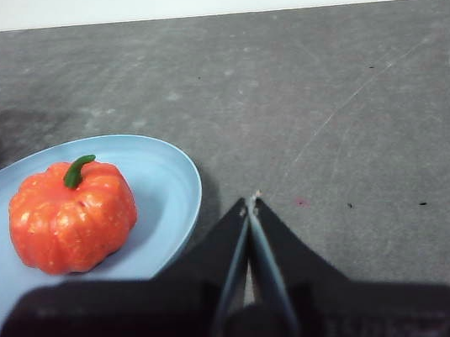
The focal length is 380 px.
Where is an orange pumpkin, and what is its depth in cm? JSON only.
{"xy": [73, 210], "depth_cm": 23.5}
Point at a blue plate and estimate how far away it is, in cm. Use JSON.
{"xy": [161, 175], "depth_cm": 33.5}
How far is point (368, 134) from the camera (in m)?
0.363
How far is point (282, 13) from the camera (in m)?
0.711
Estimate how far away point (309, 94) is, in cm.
44.0
